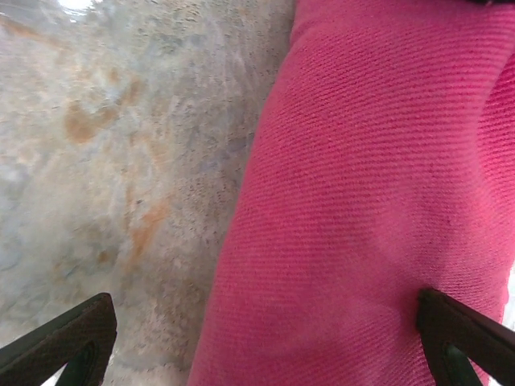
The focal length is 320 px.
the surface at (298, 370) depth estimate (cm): 8.5
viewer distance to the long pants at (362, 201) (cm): 7.7
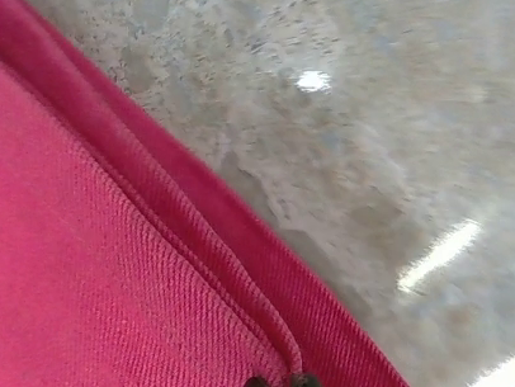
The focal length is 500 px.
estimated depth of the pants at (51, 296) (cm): 11.9
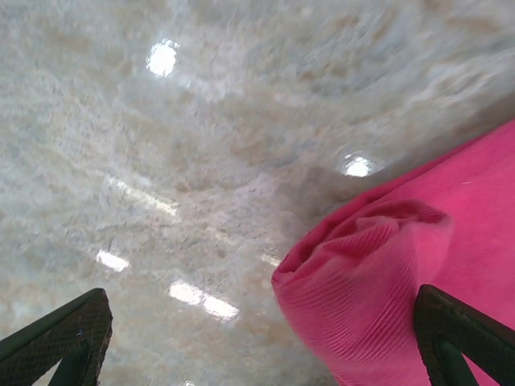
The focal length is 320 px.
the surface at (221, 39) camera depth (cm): 16.3
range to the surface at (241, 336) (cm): 20.5
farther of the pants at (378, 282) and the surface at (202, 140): surface at (202, 140)
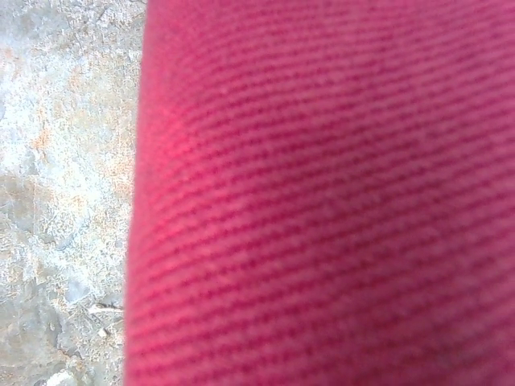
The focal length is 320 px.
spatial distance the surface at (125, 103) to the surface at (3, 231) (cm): 7.8
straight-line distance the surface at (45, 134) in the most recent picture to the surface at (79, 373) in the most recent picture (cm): 10.2
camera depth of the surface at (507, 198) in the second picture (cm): 12.9
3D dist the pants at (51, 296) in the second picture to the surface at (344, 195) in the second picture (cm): 7.7
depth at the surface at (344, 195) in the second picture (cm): 13.3
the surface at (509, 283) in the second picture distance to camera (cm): 13.1
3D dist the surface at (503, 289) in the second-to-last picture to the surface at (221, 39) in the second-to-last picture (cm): 22.8
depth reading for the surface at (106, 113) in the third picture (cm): 16.8
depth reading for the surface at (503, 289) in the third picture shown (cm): 19.9
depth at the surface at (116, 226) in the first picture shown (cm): 11.3
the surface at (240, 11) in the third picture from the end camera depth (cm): 13.0
